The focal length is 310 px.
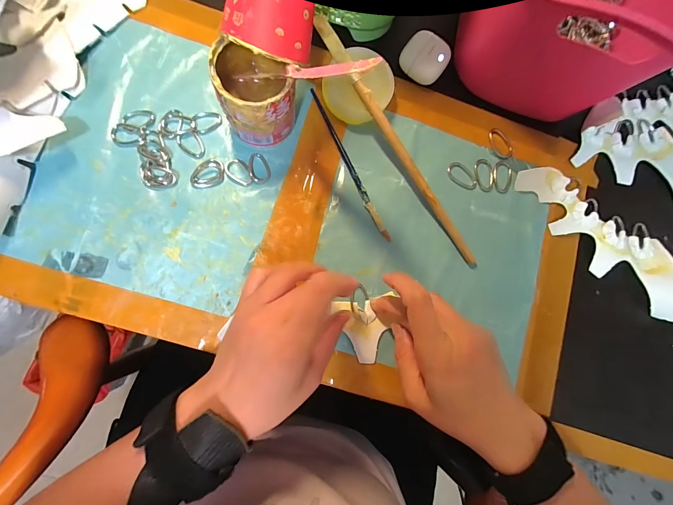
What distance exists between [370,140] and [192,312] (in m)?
0.238

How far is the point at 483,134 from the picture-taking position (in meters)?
0.332

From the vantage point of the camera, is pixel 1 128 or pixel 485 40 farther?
pixel 485 40

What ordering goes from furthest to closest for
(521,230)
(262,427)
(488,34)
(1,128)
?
(521,230) > (488,34) > (1,128) > (262,427)

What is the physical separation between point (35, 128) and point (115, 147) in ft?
0.171

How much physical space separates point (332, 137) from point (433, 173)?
0.110 metres

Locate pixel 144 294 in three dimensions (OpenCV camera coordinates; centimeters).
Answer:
(-16.8, 3.6, 27.0)

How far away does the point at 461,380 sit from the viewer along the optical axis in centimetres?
21.3

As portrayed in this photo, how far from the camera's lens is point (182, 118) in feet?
0.945

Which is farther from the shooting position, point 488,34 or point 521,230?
point 521,230

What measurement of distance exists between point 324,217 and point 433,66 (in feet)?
0.623

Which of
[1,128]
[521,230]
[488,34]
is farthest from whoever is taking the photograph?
[521,230]

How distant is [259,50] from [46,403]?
393 mm

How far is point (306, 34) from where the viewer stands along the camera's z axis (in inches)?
8.61

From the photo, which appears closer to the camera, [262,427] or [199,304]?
[262,427]

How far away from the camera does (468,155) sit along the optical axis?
0.326 m

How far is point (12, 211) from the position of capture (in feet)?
0.848

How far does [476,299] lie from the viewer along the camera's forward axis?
1.014 feet

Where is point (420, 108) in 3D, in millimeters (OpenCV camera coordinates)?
(88, -151, 325)

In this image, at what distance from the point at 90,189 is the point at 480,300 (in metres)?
0.379

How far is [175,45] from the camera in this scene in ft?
0.967

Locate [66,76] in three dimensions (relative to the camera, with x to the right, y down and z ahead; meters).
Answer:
(-0.233, -0.152, 0.266)

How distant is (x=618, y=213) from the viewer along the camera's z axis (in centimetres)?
34.3
